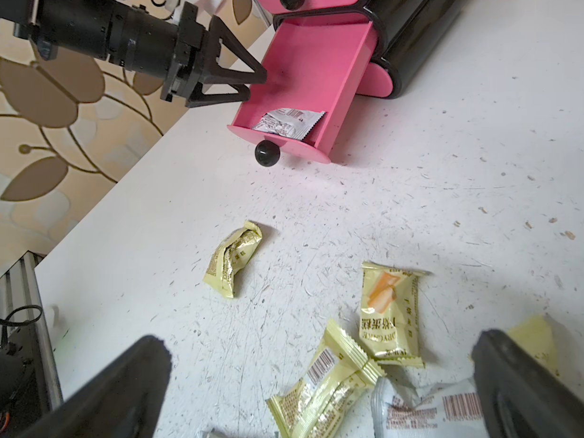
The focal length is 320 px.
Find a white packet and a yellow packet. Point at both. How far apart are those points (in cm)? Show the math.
White packet: at (290, 123), depth ≈ 36.8 cm
Yellow packet: at (390, 284), depth ≈ 24.9 cm
Difference across the image ≈ 16.1 cm
Depth difference = 36.8 - 24.9 = 11.9 cm
Distance = sqrt(difference across the image^2 + depth difference^2) = sqrt(16.1^2 + 11.9^2) = 20.0 cm
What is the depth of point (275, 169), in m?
0.433
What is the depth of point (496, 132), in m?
0.314
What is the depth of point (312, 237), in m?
0.336
